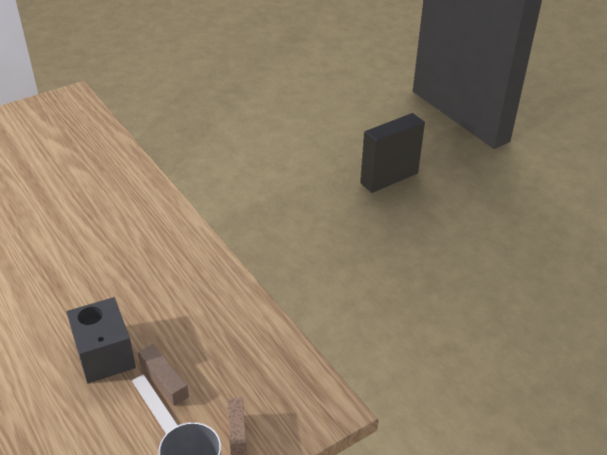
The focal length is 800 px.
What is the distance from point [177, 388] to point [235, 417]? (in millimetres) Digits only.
109

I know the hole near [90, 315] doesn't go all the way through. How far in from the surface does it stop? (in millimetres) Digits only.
25

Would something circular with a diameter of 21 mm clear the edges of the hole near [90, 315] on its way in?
Yes.

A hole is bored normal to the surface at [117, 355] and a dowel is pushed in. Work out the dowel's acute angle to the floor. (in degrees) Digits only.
0

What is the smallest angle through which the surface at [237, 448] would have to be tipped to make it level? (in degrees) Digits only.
90

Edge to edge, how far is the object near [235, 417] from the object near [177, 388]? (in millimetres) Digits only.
70

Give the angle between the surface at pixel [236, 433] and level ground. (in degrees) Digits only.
0

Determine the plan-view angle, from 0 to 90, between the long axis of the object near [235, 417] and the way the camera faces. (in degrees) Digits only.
7

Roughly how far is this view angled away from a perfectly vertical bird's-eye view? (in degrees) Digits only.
49

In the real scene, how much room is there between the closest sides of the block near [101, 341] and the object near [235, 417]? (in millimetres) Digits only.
173

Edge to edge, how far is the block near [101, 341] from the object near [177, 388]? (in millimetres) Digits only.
8

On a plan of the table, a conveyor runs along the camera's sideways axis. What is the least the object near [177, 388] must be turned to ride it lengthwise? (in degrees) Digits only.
52

